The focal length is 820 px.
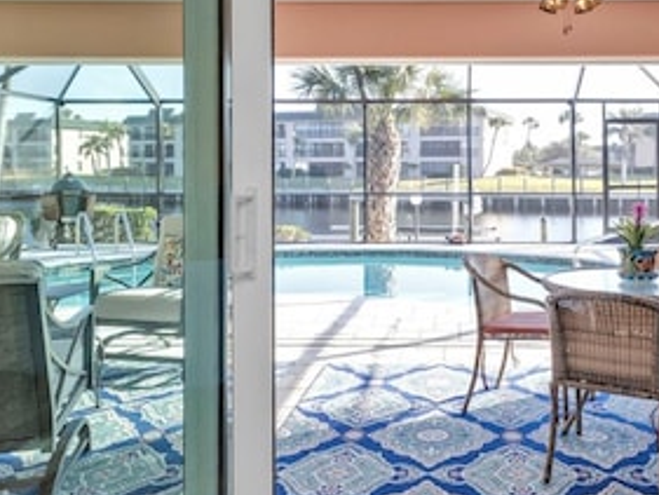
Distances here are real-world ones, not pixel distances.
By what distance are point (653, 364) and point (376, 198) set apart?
23.9ft

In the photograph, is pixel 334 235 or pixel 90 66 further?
pixel 334 235

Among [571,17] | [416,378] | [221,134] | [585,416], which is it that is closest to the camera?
[221,134]

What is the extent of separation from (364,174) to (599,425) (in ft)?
21.5

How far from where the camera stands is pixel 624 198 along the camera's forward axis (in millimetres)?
9429

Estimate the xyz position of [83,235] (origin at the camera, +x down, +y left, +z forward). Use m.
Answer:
(-0.04, 0.70, 2.52)

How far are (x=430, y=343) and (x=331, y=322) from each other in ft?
3.88

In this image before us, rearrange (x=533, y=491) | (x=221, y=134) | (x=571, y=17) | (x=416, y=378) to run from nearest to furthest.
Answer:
(x=221, y=134) < (x=533, y=491) < (x=416, y=378) < (x=571, y=17)

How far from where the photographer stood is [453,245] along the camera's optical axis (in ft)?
32.4

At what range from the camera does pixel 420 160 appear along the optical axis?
32.9 ft

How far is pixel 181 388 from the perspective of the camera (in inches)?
96.8

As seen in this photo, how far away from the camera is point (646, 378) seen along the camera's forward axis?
2.91 m

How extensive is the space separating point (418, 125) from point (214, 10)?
7.69 m

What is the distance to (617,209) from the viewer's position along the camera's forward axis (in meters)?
9.51

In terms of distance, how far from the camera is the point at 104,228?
2487 millimetres

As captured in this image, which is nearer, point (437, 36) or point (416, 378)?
point (416, 378)

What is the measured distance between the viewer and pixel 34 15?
2.42 meters

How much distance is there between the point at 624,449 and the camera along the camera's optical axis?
11.6 feet

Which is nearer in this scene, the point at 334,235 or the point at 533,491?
the point at 533,491

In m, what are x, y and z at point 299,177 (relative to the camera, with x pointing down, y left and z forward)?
(-0.88, 0.34, 10.31)

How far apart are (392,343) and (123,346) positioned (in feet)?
11.9

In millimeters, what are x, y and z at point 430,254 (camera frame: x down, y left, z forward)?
(80, -1202, 9610)

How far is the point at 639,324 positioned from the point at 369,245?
7.25 meters
